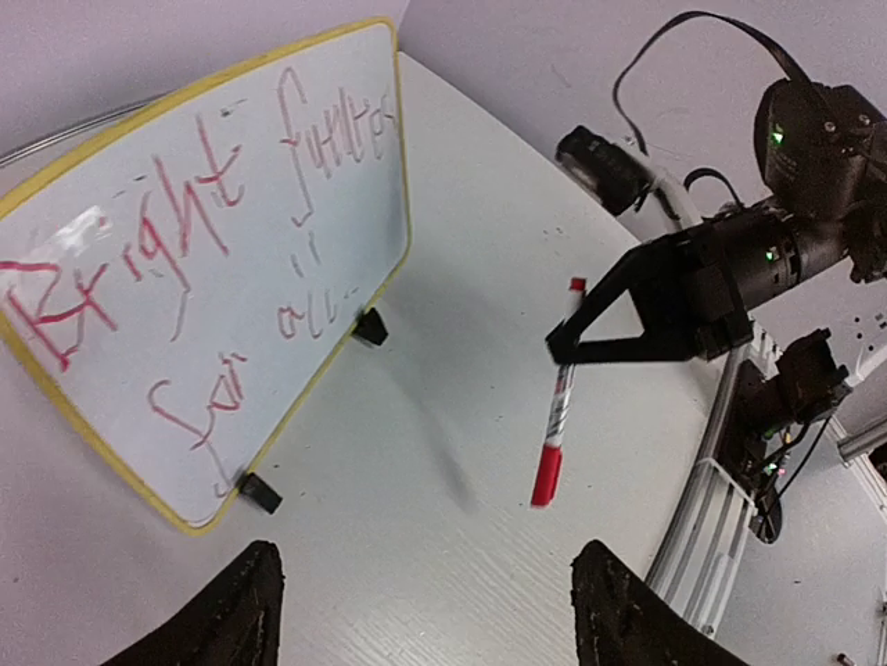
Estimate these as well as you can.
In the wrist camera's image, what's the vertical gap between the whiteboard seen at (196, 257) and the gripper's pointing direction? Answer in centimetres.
3.3 cm up.
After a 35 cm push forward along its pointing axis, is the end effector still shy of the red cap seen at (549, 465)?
Nope.
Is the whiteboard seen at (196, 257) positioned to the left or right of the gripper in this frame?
Left.
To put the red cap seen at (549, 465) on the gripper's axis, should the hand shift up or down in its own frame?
Down.
